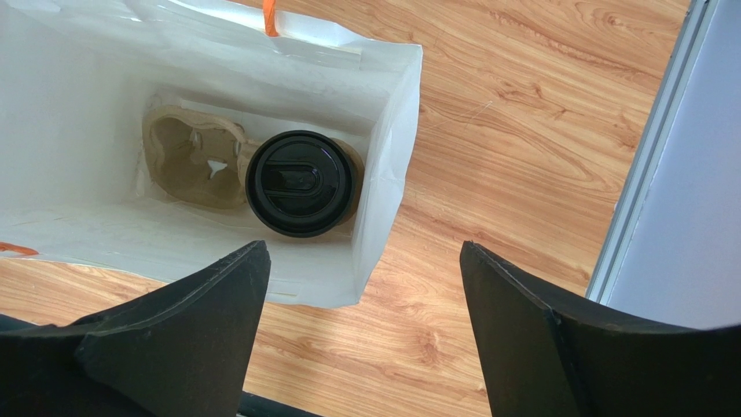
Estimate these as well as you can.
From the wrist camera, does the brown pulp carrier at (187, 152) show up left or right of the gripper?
left
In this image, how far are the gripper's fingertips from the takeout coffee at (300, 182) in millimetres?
159 millimetres, roughly.
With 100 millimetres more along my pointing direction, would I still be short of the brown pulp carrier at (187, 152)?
yes
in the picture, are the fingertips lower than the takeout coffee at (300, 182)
Yes.
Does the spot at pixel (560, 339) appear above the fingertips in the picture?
No.
